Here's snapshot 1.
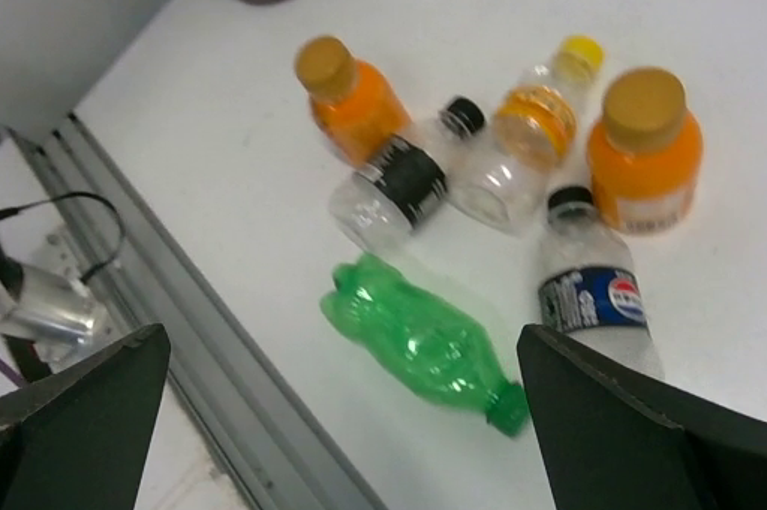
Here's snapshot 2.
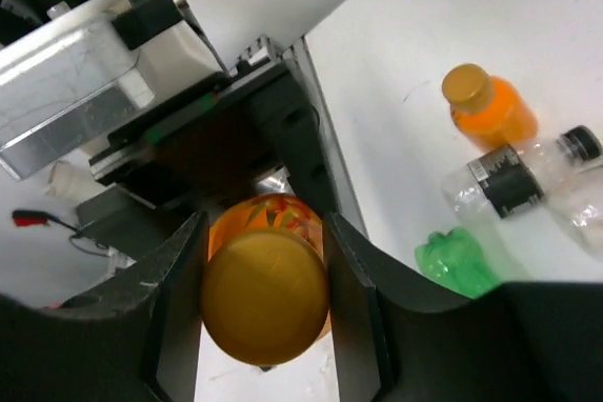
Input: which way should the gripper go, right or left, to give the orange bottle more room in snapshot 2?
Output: Left
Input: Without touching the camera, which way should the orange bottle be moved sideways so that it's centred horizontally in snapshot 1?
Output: Left
